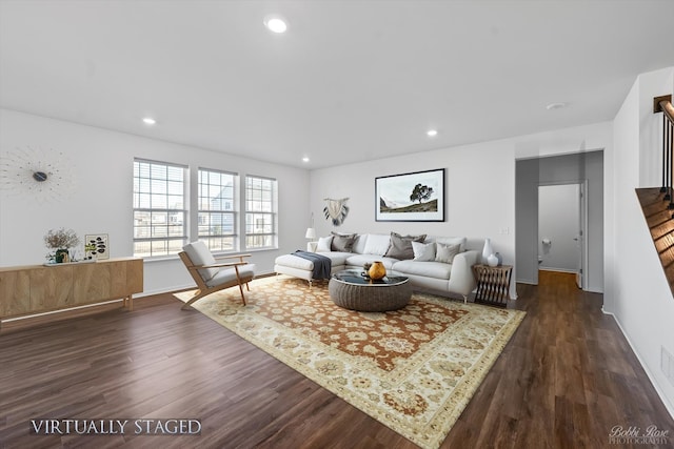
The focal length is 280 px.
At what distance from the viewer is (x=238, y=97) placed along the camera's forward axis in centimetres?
315

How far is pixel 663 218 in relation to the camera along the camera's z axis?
79.7 inches

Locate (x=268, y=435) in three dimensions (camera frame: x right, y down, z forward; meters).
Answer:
(-0.40, 1.22, 1.61)

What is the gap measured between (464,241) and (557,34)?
10.6ft

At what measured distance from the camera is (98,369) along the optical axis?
7.65 feet

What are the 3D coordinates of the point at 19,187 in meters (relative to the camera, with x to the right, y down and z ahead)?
(-4.08, -0.47, 3.60)

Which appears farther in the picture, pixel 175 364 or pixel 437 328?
pixel 437 328

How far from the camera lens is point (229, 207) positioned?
5.95 meters

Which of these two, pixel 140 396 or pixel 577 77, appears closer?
pixel 140 396

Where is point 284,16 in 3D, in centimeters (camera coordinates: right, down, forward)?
(-35, -140, 188)

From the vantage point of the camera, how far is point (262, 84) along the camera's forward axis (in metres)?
2.85

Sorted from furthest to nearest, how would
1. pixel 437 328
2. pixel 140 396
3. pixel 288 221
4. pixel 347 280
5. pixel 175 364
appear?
1. pixel 288 221
2. pixel 347 280
3. pixel 437 328
4. pixel 175 364
5. pixel 140 396

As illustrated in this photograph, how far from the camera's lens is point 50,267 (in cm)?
335

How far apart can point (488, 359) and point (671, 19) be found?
2796 millimetres

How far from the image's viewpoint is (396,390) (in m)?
2.02

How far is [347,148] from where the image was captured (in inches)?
213

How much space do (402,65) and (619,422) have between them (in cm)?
297

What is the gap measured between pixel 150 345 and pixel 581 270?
6.70m

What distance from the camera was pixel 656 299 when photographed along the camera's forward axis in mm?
2150

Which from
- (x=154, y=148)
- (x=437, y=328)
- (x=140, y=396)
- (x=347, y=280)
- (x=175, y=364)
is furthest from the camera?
(x=154, y=148)

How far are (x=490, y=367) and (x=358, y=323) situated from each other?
4.64ft

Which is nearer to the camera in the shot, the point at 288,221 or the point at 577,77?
the point at 577,77

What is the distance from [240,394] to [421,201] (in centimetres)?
458
